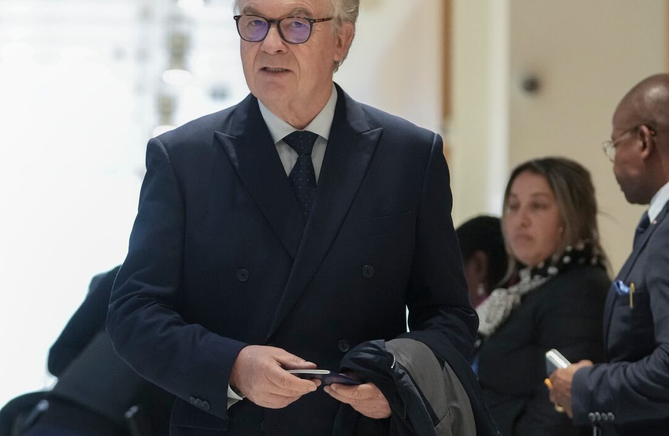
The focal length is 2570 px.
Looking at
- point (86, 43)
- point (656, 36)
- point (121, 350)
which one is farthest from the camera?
point (86, 43)

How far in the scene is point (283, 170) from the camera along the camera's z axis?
449cm

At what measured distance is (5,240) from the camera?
36.2m

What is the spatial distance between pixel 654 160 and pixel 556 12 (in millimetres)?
9791

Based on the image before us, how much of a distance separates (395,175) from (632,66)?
1142cm

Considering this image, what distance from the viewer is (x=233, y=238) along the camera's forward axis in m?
4.40

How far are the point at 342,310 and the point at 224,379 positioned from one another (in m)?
0.38

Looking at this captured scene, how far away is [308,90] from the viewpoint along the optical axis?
448 centimetres

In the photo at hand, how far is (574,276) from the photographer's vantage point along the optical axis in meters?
7.18

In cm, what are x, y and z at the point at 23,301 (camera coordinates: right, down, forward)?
(-426, 114, 3525)

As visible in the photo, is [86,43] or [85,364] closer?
[85,364]

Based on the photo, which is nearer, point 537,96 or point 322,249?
point 322,249

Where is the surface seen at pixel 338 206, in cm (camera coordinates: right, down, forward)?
(1, -2, 443)

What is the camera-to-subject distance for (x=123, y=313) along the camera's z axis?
14.2 ft

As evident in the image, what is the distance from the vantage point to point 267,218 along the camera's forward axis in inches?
174

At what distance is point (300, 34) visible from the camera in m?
4.39

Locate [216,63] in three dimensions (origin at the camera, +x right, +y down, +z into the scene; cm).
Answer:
(-145, -190, 3168)

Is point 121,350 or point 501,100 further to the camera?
point 501,100

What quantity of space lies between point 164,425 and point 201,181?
287cm

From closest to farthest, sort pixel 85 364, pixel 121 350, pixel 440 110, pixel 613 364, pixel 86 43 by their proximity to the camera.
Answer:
pixel 121 350 → pixel 613 364 → pixel 85 364 → pixel 440 110 → pixel 86 43

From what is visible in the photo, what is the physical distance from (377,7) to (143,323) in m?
25.0

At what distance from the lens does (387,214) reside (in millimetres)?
4503

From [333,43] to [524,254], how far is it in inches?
121
